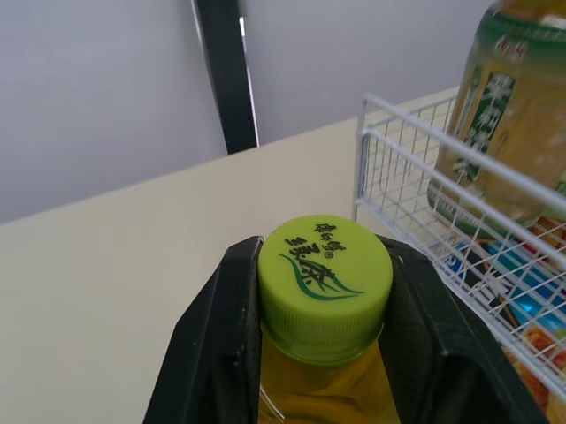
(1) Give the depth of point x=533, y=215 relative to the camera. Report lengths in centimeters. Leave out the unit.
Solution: 17.8
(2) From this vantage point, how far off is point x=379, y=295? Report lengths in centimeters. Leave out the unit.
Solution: 7.1
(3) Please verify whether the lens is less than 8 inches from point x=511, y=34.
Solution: Yes.
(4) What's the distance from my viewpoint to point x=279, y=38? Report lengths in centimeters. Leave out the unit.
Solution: 63.4
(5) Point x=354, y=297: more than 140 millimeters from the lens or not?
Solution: No.
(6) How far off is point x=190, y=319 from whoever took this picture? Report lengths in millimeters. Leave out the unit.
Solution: 65
